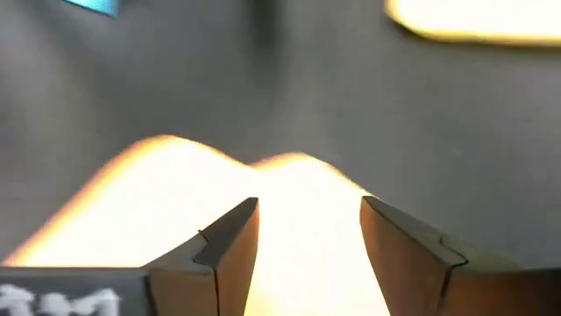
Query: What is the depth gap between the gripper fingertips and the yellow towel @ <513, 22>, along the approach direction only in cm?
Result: ~10.4 cm
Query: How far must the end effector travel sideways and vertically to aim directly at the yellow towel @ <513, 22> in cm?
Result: right 13.7 cm, up 7.4 cm
